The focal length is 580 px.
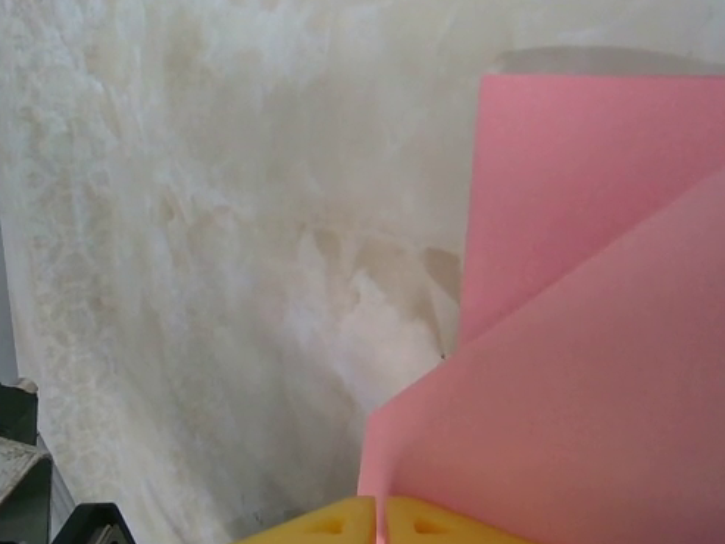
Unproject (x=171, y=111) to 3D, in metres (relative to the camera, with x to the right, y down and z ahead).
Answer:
(-0.062, -0.052, 0.191)

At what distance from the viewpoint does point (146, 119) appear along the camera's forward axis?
0.685 ft

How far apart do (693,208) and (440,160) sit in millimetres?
49

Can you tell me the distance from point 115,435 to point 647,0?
305 millimetres

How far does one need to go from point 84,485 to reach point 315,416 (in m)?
0.31

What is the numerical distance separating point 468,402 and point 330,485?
0.08 m

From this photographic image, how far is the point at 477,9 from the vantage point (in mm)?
95

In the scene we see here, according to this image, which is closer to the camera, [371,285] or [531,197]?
[531,197]

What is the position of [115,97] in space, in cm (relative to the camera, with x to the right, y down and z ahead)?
(-9.6, -6.8, 23.1)

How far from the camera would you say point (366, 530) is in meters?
0.07

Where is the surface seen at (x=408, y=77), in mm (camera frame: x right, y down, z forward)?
(8, -36, 108)

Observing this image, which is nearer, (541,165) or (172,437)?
(541,165)

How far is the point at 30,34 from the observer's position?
32.0 cm

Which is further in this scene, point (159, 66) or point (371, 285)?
point (159, 66)

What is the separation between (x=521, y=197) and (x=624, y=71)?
22 millimetres

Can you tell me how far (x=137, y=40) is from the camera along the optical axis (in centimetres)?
20.6

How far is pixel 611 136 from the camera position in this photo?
0.08 meters

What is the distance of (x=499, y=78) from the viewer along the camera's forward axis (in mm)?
90

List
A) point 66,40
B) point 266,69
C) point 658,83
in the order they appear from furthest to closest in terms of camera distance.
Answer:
1. point 66,40
2. point 266,69
3. point 658,83

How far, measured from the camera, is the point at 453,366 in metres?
0.08

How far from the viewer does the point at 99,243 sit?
0.27 meters

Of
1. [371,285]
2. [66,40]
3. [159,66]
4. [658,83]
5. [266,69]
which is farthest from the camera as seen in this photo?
[66,40]
